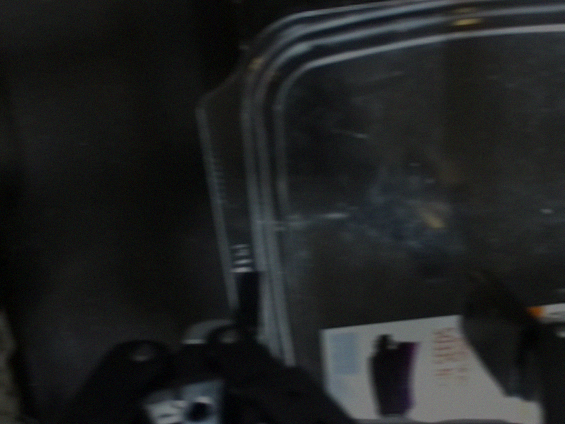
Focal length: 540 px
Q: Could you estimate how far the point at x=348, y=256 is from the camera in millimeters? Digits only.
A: 183
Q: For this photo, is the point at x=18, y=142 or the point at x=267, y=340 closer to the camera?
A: point at x=18, y=142
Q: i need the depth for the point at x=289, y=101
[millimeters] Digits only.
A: 164
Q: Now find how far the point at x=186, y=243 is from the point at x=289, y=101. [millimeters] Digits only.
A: 57
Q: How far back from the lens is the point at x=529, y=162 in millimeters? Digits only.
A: 176
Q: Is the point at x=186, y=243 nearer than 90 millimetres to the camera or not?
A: no
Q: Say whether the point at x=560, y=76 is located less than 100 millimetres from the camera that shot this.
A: no
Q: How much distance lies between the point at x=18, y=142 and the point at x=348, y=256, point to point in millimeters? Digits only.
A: 110
